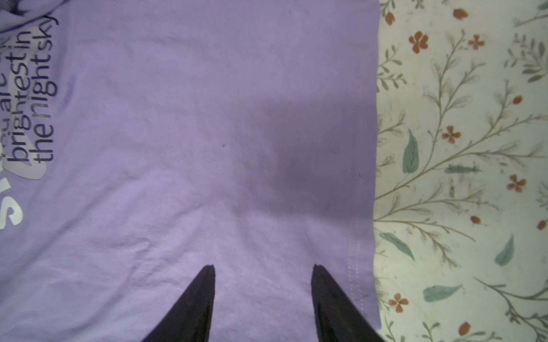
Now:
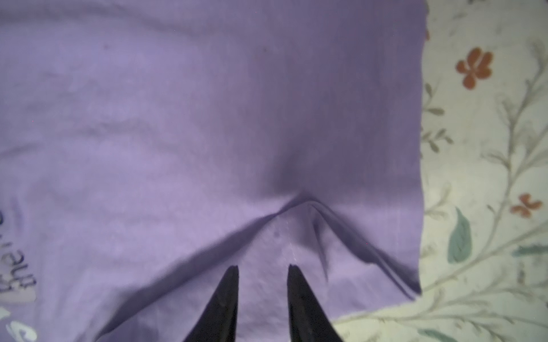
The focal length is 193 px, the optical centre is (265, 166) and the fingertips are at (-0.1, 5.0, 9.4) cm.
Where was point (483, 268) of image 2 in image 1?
[426, 180]
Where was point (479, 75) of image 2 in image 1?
[421, 46]
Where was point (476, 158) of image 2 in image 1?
[420, 96]
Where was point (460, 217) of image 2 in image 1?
[411, 137]
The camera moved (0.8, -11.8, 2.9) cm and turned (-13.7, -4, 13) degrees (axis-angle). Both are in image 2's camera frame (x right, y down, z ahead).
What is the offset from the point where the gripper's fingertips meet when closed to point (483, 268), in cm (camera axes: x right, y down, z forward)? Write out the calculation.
In image 1: (426, 180)
Lens distortion: small
Corrected for the turn = (426, 180) rotated by (13.7, 4, -13) degrees = (450, 91)
Shift in y = 91 - 268 = -177 px
Pixels from centre = 91 - 166 = -75 px
Depth = (focal length * move down - pixels from centre * move ahead) / shift = (193 * (-11.8) - (-75) * 2.9) / (-177) = (-2277.4 - (-217.5)) / (-177) = -2059.9 / (-177) = 11.6 cm
Right of the camera ~ 13.2 cm
Down from the camera ~ 5.7 cm
From the fingertips = (right, down, depth) - fingertips = (13.2, 5.7, 11.6) - (-0.1, 5.0, 9.4) = (13.3, 0.7, 2.2) cm
Between the fingers? no
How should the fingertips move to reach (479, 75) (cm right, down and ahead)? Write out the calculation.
In image 1: (421, 46)
Lens distortion: small
Corrected for the turn = (421, 46) rotated by (13.7, 4, -13) degrees = (441, -92)
Shift in y = -92 - 75 = -167 px
Pixels from centre = -92 - 166 = -258 px
Depth = (focal length * move down - pixels from centre * move ahead) / shift = (193 * (-11.8) - (-258) * 2.9) / (-167) = (-2277.4 - (-748.2)) / (-167) = -1529.2 / (-167) = 9.2 cm
Right of the camera ~ 10.3 cm
Down from the camera ~ -4.1 cm
From the fingertips = (right, down, depth) - fingertips = (10.3, -4.1, 9.2) - (-0.1, 5.0, 9.4) = (10.4, -9.1, -0.2) cm
Between the fingers? no
